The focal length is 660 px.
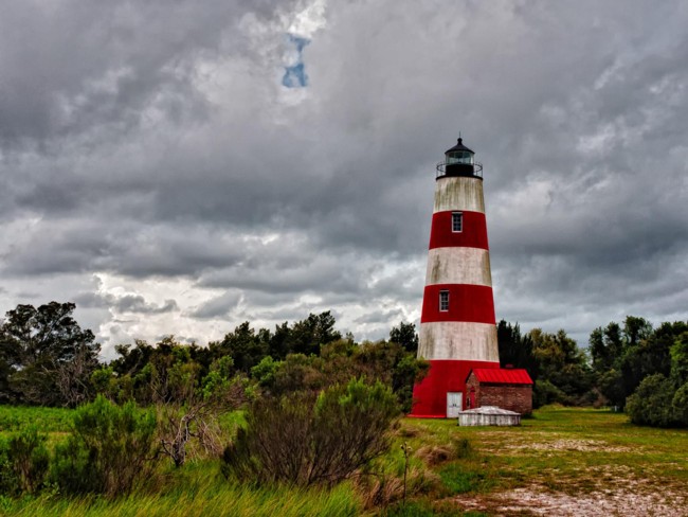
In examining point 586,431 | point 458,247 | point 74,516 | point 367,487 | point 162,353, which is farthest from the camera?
point 162,353

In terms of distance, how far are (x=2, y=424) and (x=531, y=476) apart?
25.7 meters

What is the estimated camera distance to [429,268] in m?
39.4

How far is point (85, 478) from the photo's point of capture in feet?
30.2

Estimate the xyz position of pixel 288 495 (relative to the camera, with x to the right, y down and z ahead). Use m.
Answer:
(-0.79, 3.35, 9.33)

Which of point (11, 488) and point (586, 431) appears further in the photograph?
point (586, 431)

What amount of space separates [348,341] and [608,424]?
51.4 feet

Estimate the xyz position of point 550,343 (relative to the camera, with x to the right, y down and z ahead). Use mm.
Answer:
(24952, 10274, 79438)

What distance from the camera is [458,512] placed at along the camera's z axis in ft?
36.1

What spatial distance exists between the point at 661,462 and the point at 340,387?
9.23 m

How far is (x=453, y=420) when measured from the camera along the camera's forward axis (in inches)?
1452

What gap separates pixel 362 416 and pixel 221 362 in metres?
30.6

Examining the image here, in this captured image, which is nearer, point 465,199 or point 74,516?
point 74,516

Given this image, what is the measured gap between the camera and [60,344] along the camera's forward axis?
2613 inches

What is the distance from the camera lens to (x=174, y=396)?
42.3 ft

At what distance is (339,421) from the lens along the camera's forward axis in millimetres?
11102

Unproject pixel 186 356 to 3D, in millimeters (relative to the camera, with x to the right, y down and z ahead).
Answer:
(-11281, 7027, 47281)

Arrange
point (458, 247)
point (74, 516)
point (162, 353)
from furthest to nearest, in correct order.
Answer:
point (162, 353), point (458, 247), point (74, 516)

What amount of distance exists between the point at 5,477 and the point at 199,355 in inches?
1742

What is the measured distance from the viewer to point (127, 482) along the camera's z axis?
371 inches

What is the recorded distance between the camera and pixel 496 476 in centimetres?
1514

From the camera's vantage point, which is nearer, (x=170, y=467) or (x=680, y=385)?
(x=170, y=467)

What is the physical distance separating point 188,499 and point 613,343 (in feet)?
255
